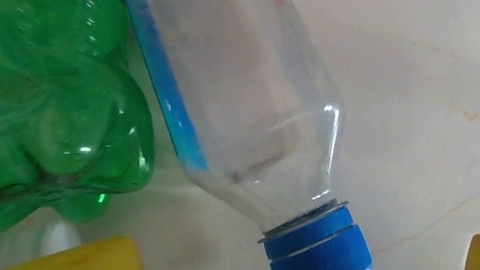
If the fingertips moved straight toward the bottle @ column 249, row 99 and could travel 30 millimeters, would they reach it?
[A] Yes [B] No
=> B
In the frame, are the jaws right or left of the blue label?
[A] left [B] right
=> B
